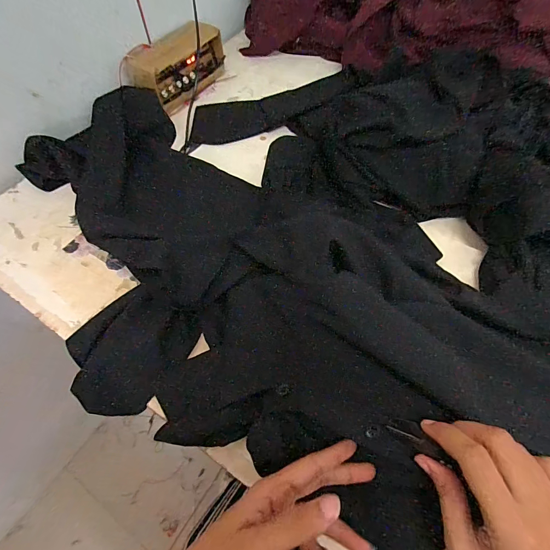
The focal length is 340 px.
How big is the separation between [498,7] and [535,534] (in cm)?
76.8

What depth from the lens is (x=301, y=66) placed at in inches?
26.30

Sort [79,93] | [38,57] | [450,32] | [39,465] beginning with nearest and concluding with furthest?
[38,57] → [79,93] → [450,32] → [39,465]

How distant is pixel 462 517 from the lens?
0.23 metres

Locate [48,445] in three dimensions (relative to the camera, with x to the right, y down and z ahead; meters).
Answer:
(-0.661, 0.496, 0.978)

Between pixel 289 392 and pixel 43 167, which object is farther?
pixel 43 167

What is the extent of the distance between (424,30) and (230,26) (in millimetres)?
410

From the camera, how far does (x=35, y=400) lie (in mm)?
906

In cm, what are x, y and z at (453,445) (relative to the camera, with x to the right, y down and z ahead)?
(11.7, 11.2, 22.0)

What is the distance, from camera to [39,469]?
0.97m

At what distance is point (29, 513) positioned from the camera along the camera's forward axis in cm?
98.2

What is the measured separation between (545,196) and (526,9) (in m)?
0.39

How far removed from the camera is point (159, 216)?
1.410 feet

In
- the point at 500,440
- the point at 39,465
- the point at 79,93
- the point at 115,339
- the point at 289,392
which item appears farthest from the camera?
the point at 39,465

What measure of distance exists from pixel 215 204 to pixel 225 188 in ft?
0.15

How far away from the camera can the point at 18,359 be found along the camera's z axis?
32.38 inches

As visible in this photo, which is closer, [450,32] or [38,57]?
[38,57]

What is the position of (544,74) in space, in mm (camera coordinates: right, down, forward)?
(453, -337, 564)

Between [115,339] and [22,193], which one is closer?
[115,339]

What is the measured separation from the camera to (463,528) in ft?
0.73

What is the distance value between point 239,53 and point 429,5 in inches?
14.61

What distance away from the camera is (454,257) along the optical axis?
42.7 centimetres

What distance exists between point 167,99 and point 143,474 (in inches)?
38.17
